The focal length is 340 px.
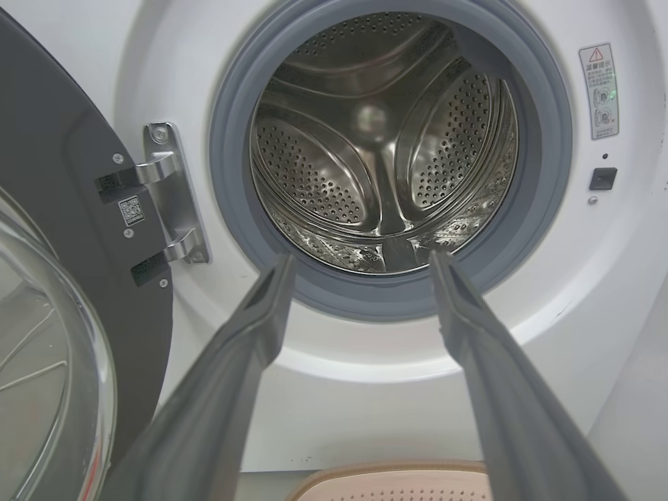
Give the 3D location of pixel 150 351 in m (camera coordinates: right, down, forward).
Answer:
(-0.161, 0.089, 0.322)

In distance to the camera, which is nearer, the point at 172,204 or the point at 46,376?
the point at 46,376

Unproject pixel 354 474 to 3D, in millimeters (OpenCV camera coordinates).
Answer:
(26, 278, 432)

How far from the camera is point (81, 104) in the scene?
0.793 feet

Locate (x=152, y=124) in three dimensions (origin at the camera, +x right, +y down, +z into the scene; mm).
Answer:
(-158, -111, 314)

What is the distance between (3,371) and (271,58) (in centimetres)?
28.7

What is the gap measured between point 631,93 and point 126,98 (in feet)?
1.43

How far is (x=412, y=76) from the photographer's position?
616mm

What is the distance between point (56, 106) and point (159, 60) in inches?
3.73

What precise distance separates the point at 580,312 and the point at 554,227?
0.357 ft

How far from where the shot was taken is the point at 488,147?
2.230ft

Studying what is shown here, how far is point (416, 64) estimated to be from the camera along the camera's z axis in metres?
0.60

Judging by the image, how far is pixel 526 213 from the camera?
1.118 feet

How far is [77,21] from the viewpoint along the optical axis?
263mm

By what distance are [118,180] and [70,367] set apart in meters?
0.14

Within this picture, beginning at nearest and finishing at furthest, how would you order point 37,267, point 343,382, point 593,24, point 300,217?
point 37,267, point 593,24, point 343,382, point 300,217

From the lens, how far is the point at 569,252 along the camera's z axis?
35.6 cm

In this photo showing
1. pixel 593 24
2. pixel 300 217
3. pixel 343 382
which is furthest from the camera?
pixel 300 217

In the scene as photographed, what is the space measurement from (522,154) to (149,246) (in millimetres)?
373

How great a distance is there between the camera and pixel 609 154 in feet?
0.98

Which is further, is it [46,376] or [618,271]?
[618,271]

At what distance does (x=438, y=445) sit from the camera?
50.7 cm

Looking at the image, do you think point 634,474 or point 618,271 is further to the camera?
point 634,474
